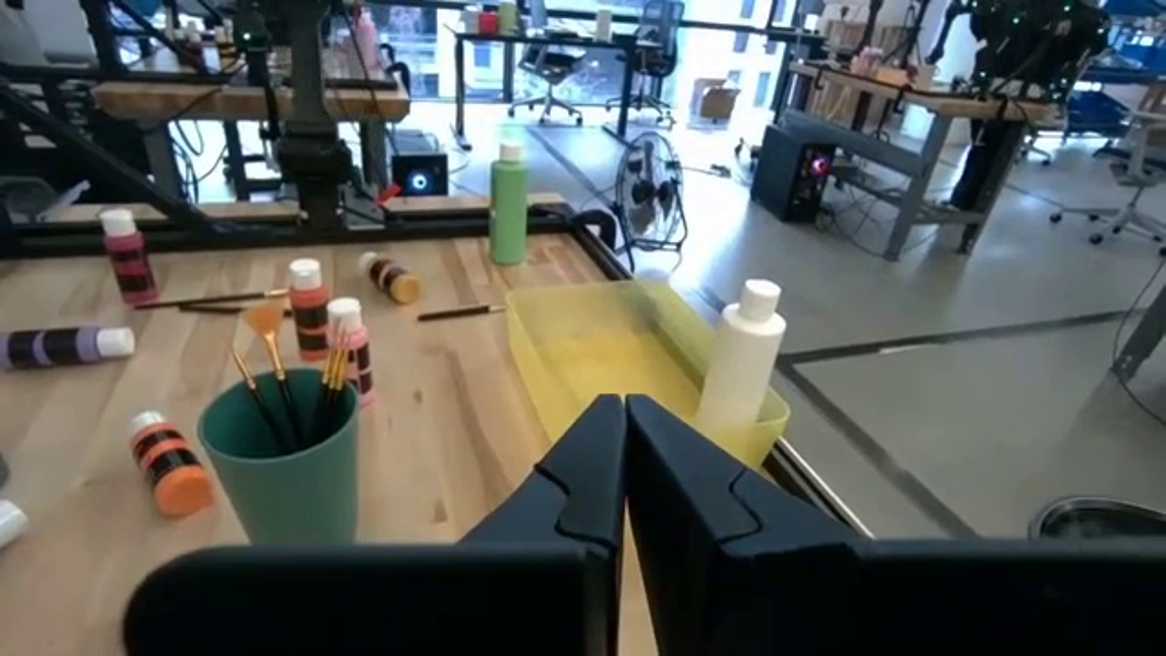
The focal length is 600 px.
I'd like to know the width of the white bottle seen at x=751, y=330.
a: 5 cm
b: 3 cm
Answer: a: 5 cm
Can you tell me which is farther away, the tray or the paintbrush seen at x=248, y=381?
a: the tray
b: the paintbrush
Answer: a: the tray
I'd like the distance from the camera to the white bottle seen at x=751, y=330.
a: 45 cm
b: 68 cm
Answer: a: 45 cm
